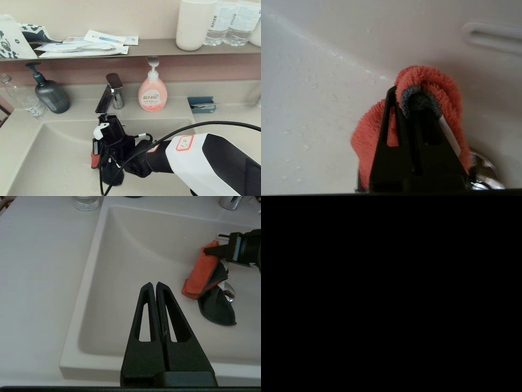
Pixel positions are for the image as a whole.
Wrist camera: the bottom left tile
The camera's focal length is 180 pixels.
- What is the true 3D distance from the chrome drain plug at (x=230, y=294) to the towel at (x=201, y=272)?
A) 20.4 centimetres B) 10.9 centimetres
- B
- What is the distance between the camera and the towel at (x=201, y=272)?
A) 19.7 centimetres B) 10.1 centimetres C) 38.5 centimetres
- C
- Who's closer to the camera, pixel (x=65, y=285) or pixel (x=222, y=287)?
A) pixel (x=65, y=285) B) pixel (x=222, y=287)
- A
- Which is nearer to us in this shot, the chrome drain plug at (x=230, y=294) or pixel (x=92, y=319)?
A) the chrome drain plug at (x=230, y=294) B) pixel (x=92, y=319)
- B
- What's the camera depth reading for pixel (x=125, y=208)?
A) 18.2 centimetres B) 39.7 centimetres
- B
- Is pixel (x=213, y=292) at less than 87 centimetres from the camera?
A) Yes B) No
- A
- what is distance between pixel (x=69, y=238) and pixel (x=213, y=292)
A) 35.5 centimetres B) 116.1 centimetres C) 64.2 centimetres
- A
- Measure how far pixel (x=193, y=238) and pixel (x=222, y=287) are from each other.
A) 4.7 centimetres B) 9.8 centimetres C) 6.8 centimetres D) 14.2 centimetres
- D
